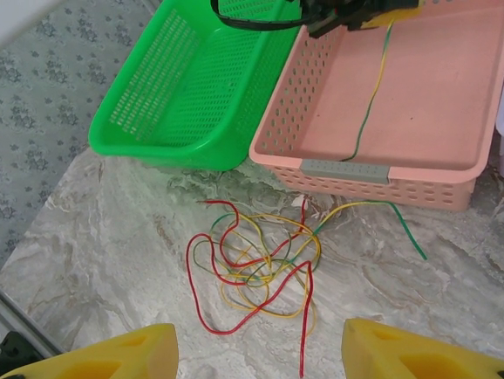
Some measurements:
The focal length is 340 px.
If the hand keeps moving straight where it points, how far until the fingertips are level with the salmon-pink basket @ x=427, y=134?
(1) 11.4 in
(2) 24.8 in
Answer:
(1)
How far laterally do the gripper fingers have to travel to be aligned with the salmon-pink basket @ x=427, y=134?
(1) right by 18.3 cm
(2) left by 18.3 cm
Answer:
(1)
